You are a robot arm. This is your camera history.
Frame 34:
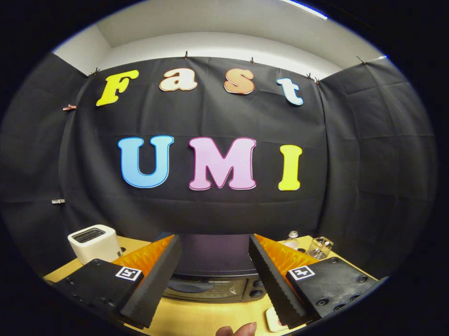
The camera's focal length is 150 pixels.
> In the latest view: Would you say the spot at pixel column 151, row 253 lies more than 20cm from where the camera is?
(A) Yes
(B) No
B
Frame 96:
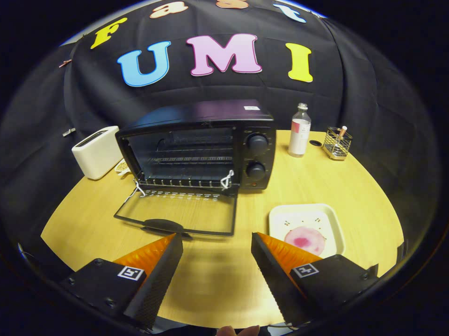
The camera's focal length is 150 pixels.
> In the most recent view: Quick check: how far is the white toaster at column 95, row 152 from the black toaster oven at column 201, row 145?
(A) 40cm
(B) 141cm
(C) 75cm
A
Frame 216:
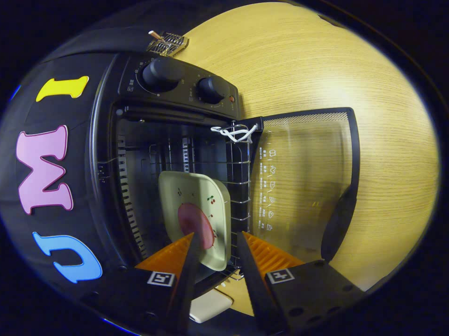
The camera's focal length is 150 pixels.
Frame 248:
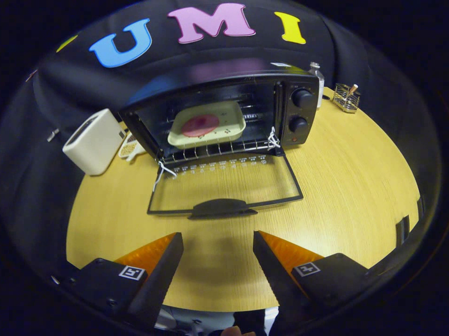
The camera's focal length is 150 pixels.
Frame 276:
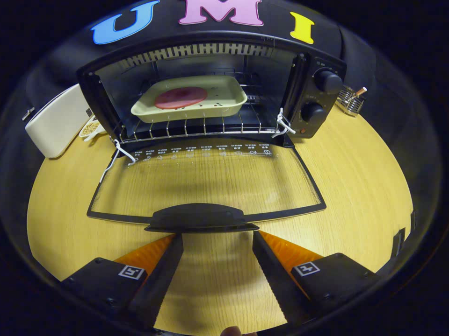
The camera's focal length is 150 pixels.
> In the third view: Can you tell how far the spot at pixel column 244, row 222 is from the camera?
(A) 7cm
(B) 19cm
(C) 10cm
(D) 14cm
B
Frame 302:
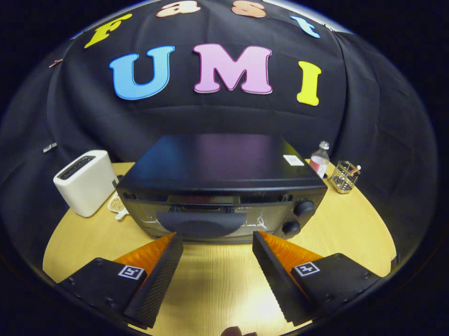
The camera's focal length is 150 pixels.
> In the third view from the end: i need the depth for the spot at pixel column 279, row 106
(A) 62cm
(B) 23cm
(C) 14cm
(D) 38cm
B
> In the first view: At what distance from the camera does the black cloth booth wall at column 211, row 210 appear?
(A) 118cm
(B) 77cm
B
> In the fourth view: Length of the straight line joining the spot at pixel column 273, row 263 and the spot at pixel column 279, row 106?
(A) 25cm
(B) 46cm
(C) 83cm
A
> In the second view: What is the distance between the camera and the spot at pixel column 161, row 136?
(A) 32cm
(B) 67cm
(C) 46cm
C
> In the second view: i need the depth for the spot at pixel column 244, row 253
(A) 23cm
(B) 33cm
A
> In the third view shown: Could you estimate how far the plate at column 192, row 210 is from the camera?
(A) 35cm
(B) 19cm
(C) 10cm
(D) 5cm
B
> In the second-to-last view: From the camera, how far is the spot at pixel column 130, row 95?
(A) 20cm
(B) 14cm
A
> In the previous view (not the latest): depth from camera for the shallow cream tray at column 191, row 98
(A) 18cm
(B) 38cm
A
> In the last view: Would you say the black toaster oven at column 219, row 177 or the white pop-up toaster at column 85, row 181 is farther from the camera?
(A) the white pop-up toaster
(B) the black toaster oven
A
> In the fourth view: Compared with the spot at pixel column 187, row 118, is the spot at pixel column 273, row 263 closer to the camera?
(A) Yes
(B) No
A
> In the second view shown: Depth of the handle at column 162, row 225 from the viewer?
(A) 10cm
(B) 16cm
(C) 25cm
C
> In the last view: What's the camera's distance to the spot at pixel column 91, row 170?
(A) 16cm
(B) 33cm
B
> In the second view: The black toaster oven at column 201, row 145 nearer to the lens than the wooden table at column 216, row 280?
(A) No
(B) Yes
A
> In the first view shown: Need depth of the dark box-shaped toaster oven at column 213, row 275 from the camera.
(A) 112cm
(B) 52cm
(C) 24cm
C
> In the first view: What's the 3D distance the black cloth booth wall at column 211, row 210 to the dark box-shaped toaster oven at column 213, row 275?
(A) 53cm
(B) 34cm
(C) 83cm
A
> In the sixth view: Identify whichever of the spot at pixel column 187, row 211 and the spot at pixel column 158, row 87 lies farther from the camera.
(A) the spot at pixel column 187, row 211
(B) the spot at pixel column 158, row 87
B
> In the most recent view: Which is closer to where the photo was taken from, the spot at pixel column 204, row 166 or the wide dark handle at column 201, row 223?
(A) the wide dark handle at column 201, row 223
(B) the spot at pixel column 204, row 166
A
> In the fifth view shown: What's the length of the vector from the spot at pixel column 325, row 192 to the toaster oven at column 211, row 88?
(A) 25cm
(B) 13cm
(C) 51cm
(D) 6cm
A
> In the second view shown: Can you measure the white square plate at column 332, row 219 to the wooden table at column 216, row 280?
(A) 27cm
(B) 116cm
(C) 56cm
A
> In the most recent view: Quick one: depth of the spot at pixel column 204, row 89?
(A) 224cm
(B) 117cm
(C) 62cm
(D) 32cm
C
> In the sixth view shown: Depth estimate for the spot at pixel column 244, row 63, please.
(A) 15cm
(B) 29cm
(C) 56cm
C
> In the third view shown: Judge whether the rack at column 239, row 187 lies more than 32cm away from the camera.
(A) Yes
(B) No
B
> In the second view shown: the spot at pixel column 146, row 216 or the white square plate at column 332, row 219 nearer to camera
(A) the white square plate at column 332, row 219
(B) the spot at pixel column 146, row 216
A
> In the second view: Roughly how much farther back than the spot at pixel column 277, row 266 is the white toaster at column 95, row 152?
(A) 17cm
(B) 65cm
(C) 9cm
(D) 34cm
D
